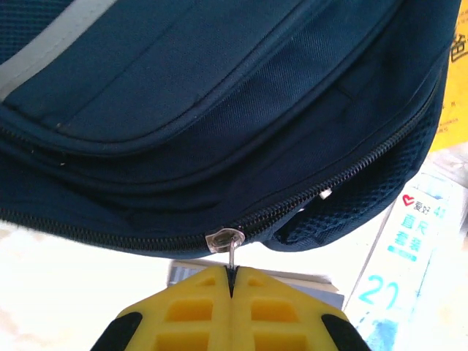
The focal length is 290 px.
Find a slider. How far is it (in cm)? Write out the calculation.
Location: (224, 240)
Endpoints: (208, 247), (242, 233)
Span in the image = sqrt((242 - 208)^2 + (247 - 233)^2) = 37 px
Real span ≈ 1.5 cm
Depth = focal length * real span / span in the image = 290 * 1.5 / 37 = 11.8 cm
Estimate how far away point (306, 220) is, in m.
0.132
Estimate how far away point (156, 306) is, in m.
0.067
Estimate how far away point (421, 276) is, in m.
0.249
